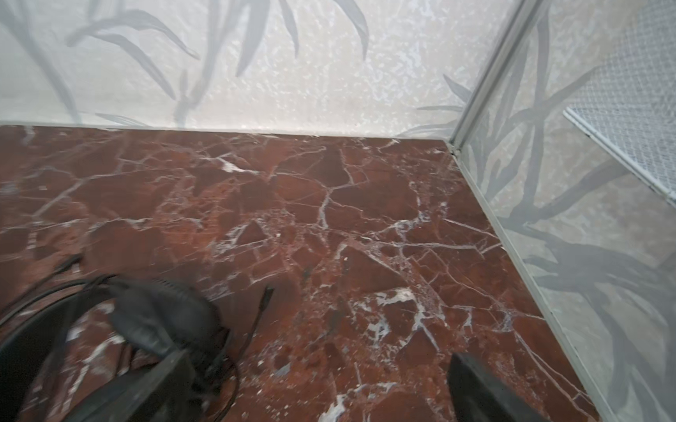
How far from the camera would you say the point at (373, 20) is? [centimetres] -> roughly 45.6 centimetres
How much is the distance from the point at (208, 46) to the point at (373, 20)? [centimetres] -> roughly 28.9 centimetres
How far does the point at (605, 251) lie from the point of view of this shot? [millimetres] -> roughly 358 millimetres
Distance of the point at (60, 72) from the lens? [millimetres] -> roughly 440 millimetres
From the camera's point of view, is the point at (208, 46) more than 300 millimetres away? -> yes
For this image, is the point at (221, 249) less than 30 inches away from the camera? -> yes
